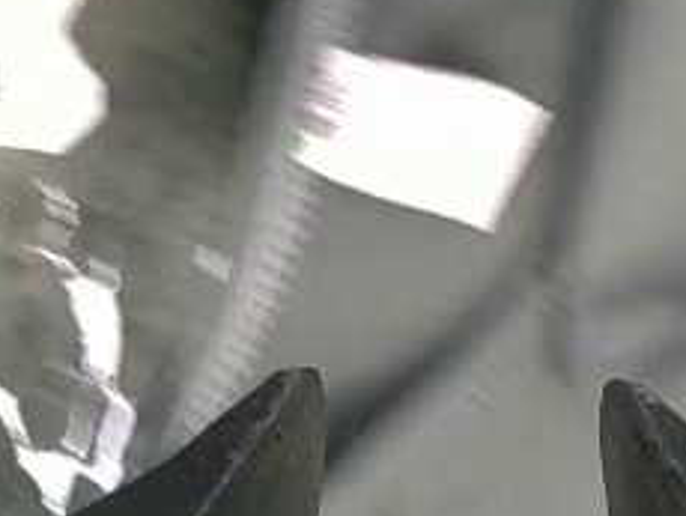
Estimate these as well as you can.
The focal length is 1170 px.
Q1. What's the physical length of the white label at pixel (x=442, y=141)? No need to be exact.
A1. Approximately 4 cm.

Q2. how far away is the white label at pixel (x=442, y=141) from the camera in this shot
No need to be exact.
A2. The white label at pixel (x=442, y=141) sits about 19 cm away.

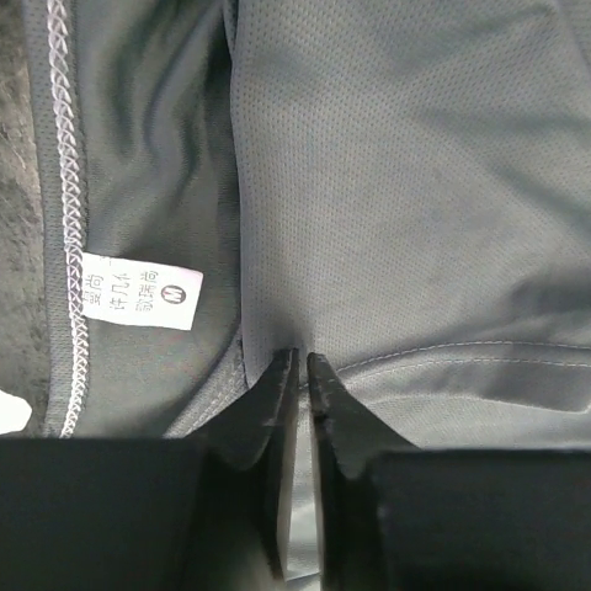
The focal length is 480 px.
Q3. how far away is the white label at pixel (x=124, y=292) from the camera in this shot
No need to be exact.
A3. The white label at pixel (x=124, y=292) sits about 13 cm away.

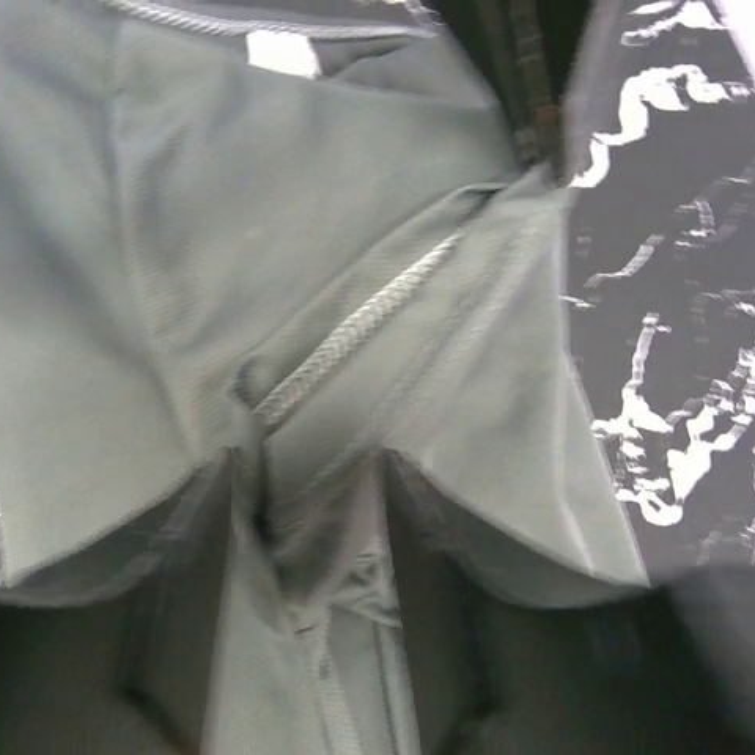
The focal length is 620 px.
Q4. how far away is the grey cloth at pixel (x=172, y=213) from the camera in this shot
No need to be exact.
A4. The grey cloth at pixel (x=172, y=213) sits about 19 cm away.

